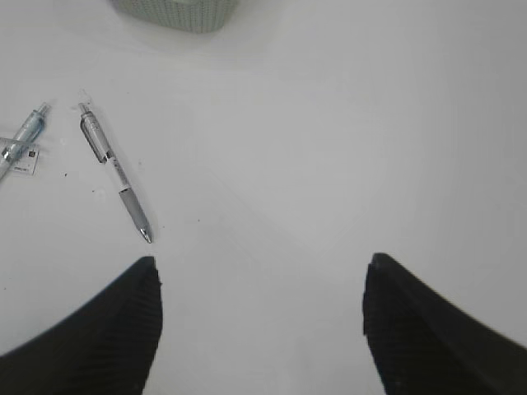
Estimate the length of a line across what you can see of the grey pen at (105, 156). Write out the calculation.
True span ≈ 15.1 cm
Edges: (79, 105), (150, 242)
Span in the image = √((150 − 79)² + (242 − 105)²) = 154 px
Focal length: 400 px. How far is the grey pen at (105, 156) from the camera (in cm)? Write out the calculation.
Depth = focal length × true span / span in the image = 400 × 15.1 / 154 = 39.2 cm
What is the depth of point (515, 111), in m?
0.46
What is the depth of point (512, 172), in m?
0.45
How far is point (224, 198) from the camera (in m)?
0.40
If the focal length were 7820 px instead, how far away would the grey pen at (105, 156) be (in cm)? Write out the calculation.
Depth = focal length × true span / span in the image = 7820 × 15.1 / 154 = 766.8 cm
